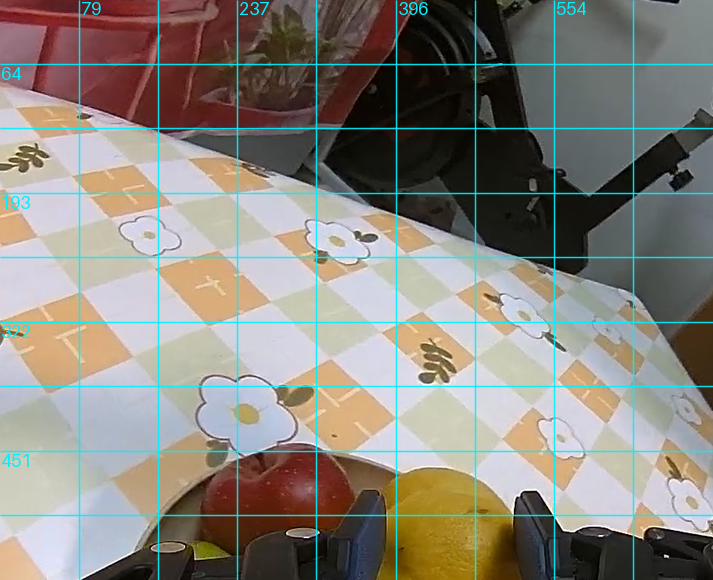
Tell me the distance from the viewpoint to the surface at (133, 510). 9.8 inches
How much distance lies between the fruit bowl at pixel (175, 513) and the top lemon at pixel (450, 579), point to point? 5.3 inches
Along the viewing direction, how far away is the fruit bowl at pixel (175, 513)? 9.1 inches
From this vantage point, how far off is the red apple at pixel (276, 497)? 8.4 inches
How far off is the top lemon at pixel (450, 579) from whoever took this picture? 5.6 inches
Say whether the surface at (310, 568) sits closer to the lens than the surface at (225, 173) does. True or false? true
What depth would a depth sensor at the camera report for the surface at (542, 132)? 60.4 inches
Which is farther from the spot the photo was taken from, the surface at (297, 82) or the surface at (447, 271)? the surface at (297, 82)
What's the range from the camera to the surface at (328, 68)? 49.1 inches
